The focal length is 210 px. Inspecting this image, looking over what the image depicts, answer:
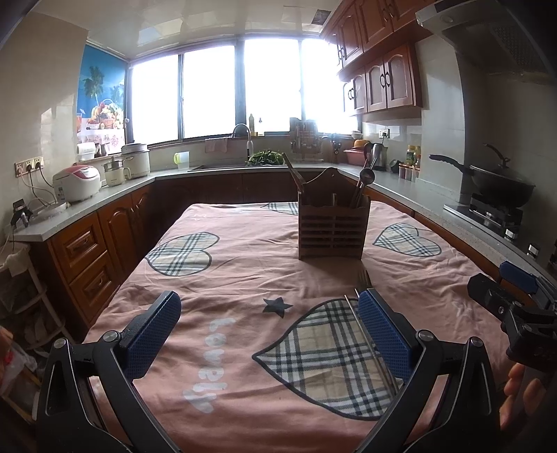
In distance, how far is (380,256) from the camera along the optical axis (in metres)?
0.436

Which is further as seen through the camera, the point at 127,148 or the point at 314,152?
the point at 314,152

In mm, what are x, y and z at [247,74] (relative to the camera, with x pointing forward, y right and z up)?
(1881, -221, 1669)

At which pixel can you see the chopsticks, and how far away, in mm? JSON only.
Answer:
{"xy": [349, 306], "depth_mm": 305}

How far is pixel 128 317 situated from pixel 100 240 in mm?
915

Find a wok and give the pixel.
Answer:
(501,183)

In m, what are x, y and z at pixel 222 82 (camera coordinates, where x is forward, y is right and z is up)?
(1.899, -0.488, 1.579)

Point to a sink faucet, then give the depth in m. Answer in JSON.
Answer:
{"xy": [249, 144], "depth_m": 1.848}

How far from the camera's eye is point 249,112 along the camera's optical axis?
203.7 cm

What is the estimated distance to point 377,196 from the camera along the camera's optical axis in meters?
0.970

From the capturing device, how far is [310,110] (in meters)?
2.041

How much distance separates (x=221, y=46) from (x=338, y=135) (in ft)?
5.410

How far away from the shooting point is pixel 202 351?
0.766 feet

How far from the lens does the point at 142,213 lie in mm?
1346

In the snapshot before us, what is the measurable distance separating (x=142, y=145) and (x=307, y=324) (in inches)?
74.38

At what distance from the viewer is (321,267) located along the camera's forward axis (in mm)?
415

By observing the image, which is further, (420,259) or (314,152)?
(314,152)

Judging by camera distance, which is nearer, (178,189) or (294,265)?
(294,265)

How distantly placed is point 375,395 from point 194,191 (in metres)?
1.632

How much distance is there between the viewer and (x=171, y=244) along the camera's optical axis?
1.676 feet
